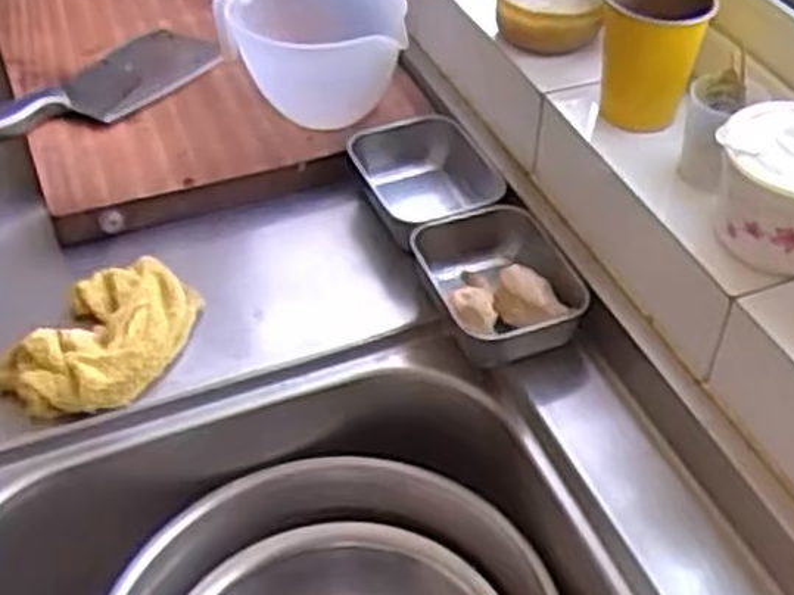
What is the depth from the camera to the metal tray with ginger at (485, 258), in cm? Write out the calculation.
Edge pixels: (466, 215), (545, 351)
Physical span parallel to the image plane ≈ 12.3 cm
Apparent span = sqrt((545 - 466)^2 + (351 - 215)^2) = 157 px
Focal length ≈ 1030 px
Distance from the camera = focal length * physical span / apparent span = 1030 * 12.3 / 157 = 80.7 cm
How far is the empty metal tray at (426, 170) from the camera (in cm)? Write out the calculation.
Edge pixels: (347, 144), (505, 191)
Physical span parallel to the image plane ≈ 14.3 cm
Apparent span = sqrt((505 - 347)^2 + (191 - 144)^2) = 165 px
Distance from the camera = focal length * physical span / apparent span = 1030 * 14.3 / 165 = 89.3 cm
